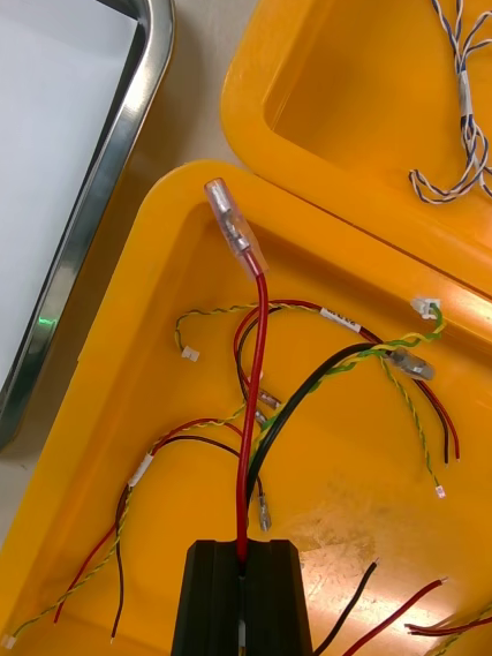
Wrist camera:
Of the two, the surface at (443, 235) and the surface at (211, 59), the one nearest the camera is the surface at (443, 235).
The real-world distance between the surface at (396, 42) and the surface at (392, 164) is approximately fifty-four millimetres.
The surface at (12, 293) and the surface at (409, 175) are two hundred eleven millimetres apart.
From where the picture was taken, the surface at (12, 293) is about two hundred thirty-six millimetres away.
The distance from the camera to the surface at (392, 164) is two hundred twenty-four millimetres.
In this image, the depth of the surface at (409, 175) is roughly two hundred twenty-three millimetres.
